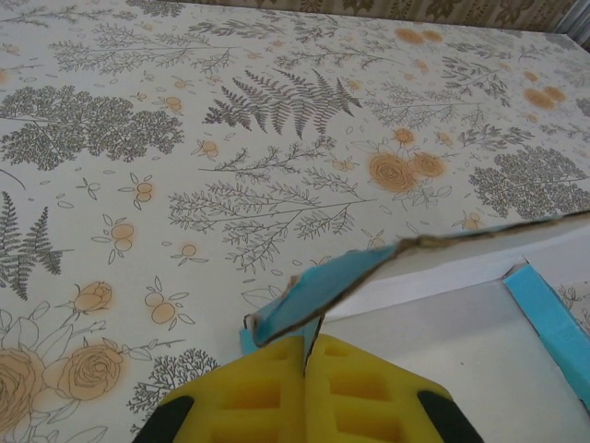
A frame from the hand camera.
**Could you estimate how far point 279,57 is from the camera?**
Seen from the camera, point 279,57 lies at a depth of 14.8 inches.

**how much farther is point 381,208 compared to point 469,329**
Along the optical axis, point 381,208 is offset behind point 469,329 by 1.8 inches.

**Need to know if point 176,151 is further from the camera than point 148,386. (yes/no)**
Yes.

**If I'm looking through this camera, how far away is point 504,370?**
In this image, the depth of point 504,370 is roughly 8.8 inches.

**Compute the depth of point 425,191 in camera coordinates.**
From the viewpoint of this photo, point 425,191 is 12.0 inches away.

